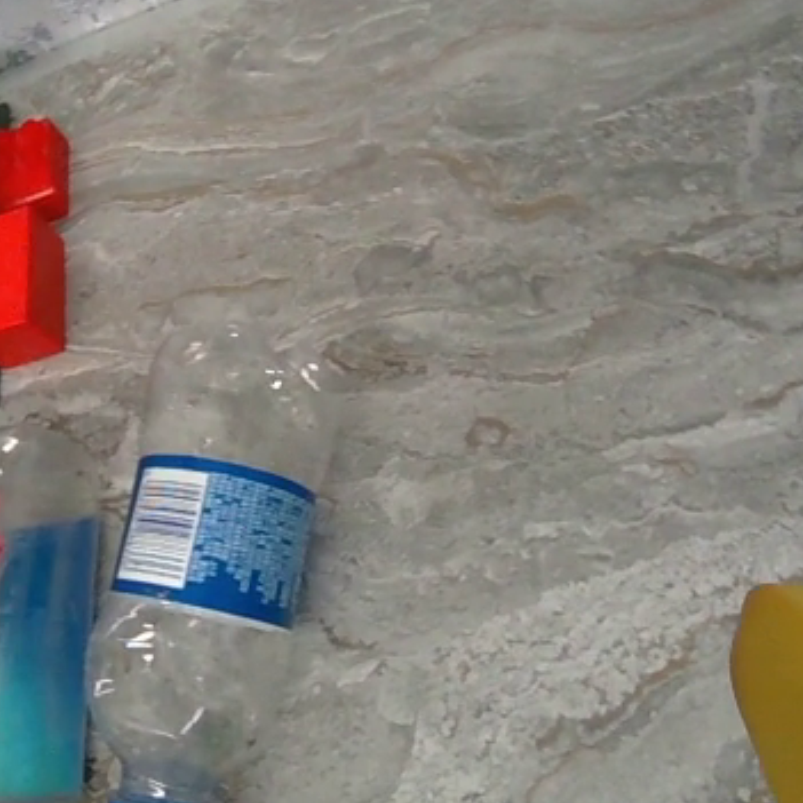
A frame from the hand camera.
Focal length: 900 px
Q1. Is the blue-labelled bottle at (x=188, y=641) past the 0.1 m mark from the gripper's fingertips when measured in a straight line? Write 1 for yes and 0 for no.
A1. 1

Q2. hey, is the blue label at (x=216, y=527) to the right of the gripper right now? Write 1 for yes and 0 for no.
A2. 0

